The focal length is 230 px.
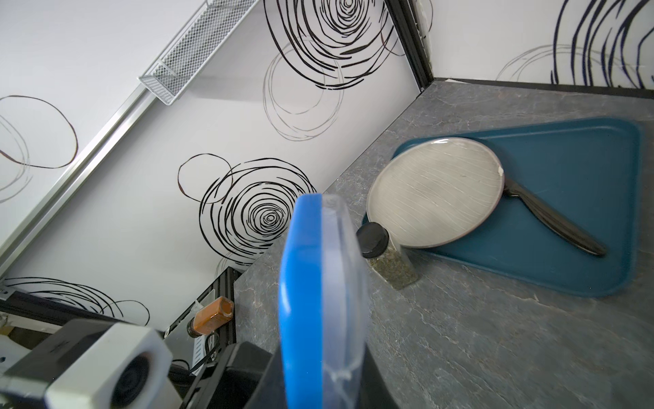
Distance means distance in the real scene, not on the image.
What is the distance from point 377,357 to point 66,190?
621 mm

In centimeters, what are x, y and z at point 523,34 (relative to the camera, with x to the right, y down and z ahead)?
(34.0, -26.3, 38.1)

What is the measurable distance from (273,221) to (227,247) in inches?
5.63

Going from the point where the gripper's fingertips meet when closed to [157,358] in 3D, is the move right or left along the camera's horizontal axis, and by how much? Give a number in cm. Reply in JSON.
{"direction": "left", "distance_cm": 8.5}

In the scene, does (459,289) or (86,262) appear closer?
(459,289)

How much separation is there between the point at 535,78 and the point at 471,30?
145 millimetres

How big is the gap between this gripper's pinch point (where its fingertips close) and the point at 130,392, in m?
0.09

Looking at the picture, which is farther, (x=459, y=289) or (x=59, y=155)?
(x=59, y=155)

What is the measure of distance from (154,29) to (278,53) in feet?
0.72

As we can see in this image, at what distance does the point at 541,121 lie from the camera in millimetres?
339

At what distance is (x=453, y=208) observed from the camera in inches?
13.25

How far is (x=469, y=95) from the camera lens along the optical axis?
0.46 metres

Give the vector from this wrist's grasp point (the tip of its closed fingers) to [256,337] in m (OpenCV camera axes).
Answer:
(-0.126, 0.198, 0.358)

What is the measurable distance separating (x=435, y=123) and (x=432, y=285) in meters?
0.32

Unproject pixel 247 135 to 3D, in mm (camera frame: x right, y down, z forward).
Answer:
(-169, -148, 530)

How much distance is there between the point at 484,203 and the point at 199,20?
516mm

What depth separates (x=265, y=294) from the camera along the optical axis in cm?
50.7

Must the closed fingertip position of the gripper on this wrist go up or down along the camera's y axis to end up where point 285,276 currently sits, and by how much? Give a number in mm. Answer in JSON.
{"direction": "up", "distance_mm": 34}

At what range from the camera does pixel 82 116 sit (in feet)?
1.35

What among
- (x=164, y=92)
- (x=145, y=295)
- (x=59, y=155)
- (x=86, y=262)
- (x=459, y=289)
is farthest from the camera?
(x=145, y=295)

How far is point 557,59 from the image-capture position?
0.36 metres

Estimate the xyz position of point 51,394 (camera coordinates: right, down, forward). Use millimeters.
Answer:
(-95, 63, 81)

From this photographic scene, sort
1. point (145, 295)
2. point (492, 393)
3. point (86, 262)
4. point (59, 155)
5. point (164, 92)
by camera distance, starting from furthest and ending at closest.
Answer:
point (145, 295) → point (86, 262) → point (59, 155) → point (164, 92) → point (492, 393)

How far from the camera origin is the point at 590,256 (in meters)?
0.23

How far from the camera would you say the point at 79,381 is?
87mm

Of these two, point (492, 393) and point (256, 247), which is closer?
point (492, 393)

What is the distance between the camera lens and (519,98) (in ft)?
1.26
